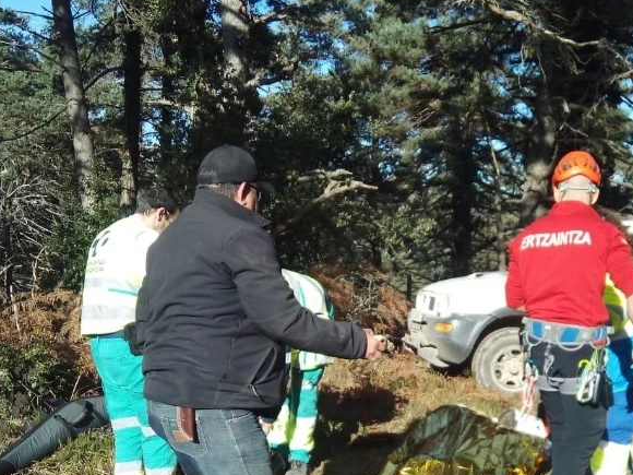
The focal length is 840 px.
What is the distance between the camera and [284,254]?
1028 centimetres

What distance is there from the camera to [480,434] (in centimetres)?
518

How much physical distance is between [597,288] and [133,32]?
1291cm

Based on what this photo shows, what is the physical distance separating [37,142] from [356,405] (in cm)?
1291

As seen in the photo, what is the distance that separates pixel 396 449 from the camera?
5.37m

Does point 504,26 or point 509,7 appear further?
point 504,26

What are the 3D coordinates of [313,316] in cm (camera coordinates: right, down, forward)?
(-1, 28, 295)

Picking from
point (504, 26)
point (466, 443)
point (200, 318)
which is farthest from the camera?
point (504, 26)

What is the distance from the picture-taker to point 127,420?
15.1 ft

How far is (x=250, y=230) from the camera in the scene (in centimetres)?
298

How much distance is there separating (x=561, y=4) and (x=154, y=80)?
15437mm

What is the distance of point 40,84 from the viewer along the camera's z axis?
81.5ft

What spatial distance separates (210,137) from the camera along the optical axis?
9.95 meters

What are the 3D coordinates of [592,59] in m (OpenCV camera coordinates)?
(4.29, -2.78, 12.79)

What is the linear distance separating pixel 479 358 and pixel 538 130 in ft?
22.3

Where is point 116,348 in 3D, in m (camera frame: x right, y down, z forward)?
(-1.03, 0.58, 4.50)

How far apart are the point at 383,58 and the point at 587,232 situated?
13.5m

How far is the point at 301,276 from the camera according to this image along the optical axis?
18.1 feet

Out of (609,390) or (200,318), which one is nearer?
(200,318)

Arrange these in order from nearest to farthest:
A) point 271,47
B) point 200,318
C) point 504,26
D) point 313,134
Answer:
point 200,318, point 313,134, point 504,26, point 271,47

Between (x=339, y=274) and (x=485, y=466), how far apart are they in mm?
6939

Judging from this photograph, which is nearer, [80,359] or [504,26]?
[80,359]

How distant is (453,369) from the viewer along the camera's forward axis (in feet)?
28.7
